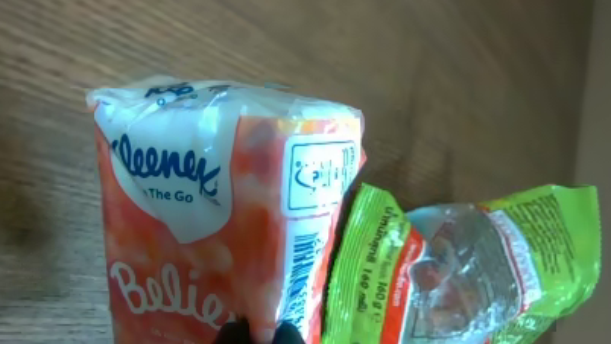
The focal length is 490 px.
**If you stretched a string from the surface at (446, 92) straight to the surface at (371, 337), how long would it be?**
About 179 millimetres.

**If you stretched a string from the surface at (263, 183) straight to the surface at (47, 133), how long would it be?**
About 85 millimetres.

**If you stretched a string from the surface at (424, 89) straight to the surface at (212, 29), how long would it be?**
About 174 millimetres.

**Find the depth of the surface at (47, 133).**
It's roughly 132 millimetres from the lens.

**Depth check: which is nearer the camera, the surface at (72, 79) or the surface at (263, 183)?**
That's the surface at (263, 183).

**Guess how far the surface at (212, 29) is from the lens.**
Its depth is about 177 millimetres.

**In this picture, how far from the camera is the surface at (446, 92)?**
The surface at (446, 92) sits about 339 millimetres away.

